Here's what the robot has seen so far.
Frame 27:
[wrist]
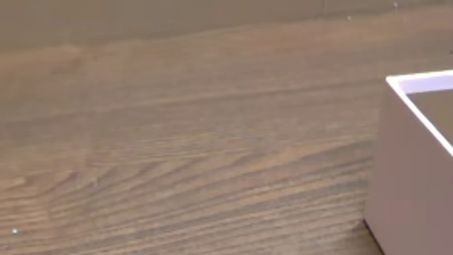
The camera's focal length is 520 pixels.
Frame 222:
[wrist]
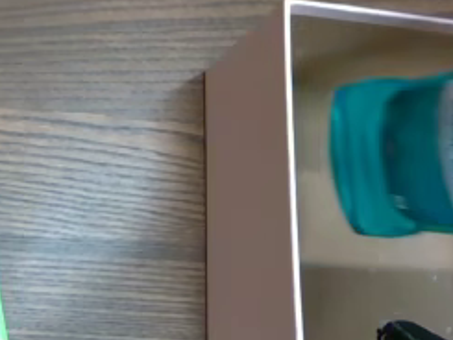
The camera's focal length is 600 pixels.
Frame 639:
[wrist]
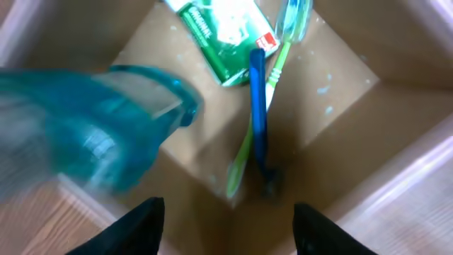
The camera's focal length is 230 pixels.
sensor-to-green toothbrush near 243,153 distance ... 216 mm
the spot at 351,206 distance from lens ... 121 mm
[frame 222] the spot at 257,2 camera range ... 407 mm
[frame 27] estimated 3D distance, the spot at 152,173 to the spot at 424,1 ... 430 mm
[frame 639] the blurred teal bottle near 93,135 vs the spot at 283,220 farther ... the spot at 283,220
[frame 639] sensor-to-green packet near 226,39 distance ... 166 mm
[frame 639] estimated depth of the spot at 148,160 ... 102 mm
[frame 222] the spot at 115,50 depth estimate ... 360 mm
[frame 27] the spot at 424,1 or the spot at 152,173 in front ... the spot at 152,173
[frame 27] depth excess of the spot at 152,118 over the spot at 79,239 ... 120 mm
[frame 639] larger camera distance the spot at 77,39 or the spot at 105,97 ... the spot at 77,39
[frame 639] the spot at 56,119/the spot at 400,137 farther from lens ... the spot at 400,137
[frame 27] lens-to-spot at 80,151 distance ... 410 mm
